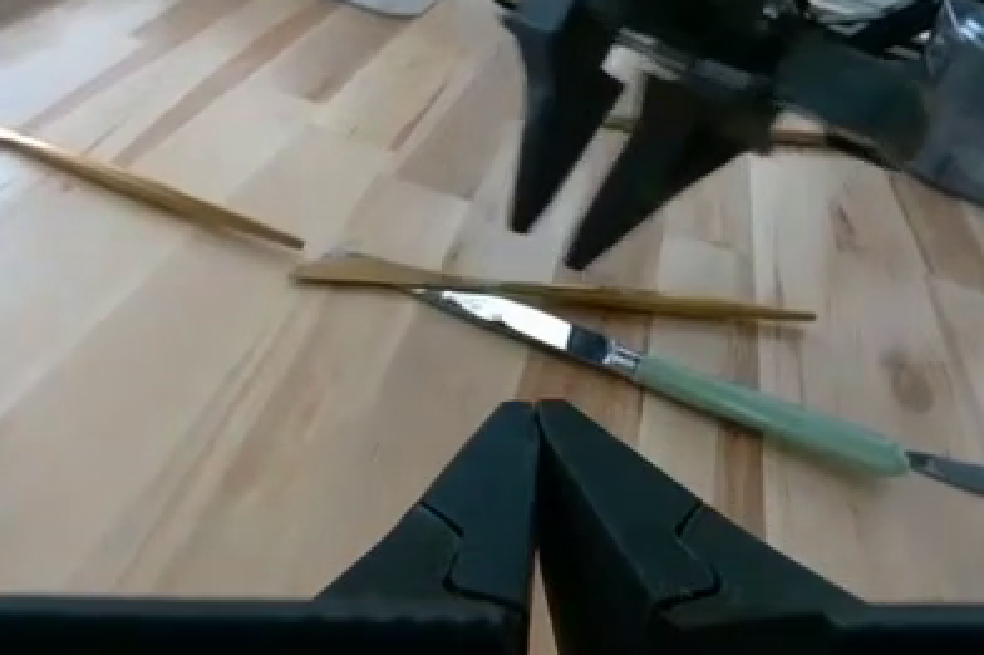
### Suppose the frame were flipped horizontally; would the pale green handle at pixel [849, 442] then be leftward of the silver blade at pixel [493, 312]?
Yes.

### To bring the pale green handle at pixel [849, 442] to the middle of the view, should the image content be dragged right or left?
Left.

